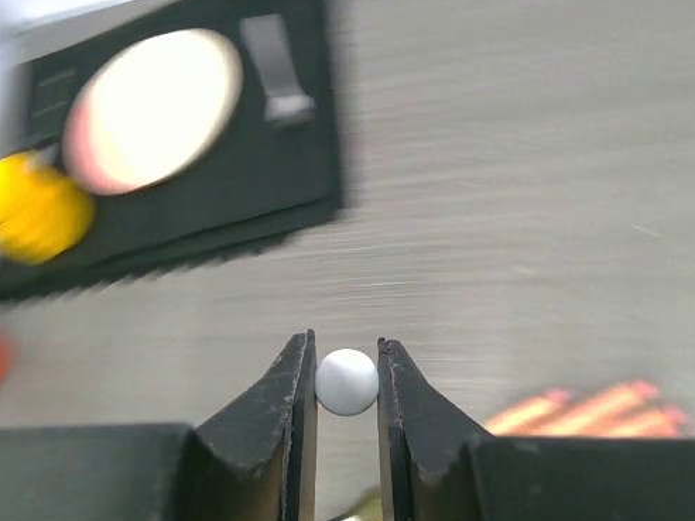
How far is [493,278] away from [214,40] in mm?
424

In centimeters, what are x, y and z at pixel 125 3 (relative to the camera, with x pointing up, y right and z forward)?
(32.9, -28.5, 72.8)

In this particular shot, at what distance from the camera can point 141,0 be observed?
0.71 m

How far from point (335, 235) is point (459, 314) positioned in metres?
0.14

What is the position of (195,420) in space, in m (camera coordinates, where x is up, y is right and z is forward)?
(-0.142, -0.134, 0.486)

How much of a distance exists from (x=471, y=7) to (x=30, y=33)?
610 mm

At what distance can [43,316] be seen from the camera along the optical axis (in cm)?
59.5

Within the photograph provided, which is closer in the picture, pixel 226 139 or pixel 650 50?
pixel 650 50

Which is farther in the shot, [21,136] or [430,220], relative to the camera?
[21,136]

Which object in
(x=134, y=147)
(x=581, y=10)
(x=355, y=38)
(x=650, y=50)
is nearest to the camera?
(x=650, y=50)

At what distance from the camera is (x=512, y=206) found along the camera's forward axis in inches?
17.80

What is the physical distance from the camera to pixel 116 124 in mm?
640

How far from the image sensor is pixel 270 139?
556 millimetres

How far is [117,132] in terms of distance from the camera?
0.64 m

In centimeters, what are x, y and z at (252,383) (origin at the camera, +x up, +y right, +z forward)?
(-10.7, -8.3, 48.0)

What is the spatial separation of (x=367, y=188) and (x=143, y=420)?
29.6 centimetres

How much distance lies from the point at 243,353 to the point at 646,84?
16.06 inches

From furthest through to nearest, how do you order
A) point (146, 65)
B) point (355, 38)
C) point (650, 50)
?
point (146, 65) > point (355, 38) > point (650, 50)

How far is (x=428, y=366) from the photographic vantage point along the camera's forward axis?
43.1 cm

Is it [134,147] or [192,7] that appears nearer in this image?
[134,147]

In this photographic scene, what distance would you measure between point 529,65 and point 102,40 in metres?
0.53

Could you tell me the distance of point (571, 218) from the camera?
0.43 metres

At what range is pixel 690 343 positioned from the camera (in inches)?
14.66
